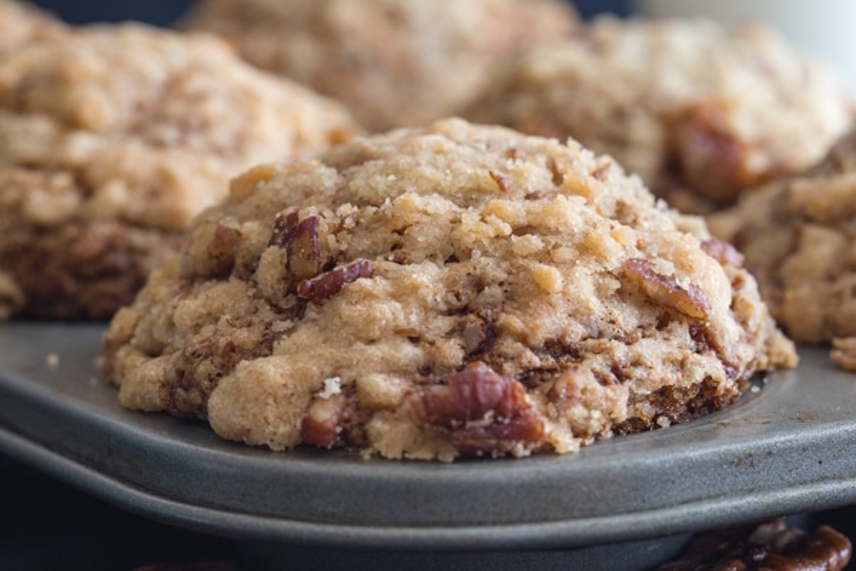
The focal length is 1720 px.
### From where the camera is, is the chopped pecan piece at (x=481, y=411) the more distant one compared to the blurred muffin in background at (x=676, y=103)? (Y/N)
N

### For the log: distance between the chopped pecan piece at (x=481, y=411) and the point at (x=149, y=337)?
roughly 5.6 centimetres

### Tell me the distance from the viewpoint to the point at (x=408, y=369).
Around 20.0 centimetres.

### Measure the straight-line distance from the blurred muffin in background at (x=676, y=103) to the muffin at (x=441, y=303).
Straight line: 11.3 centimetres.

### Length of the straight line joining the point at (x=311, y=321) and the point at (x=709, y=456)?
Around 5.0 centimetres, point to point.

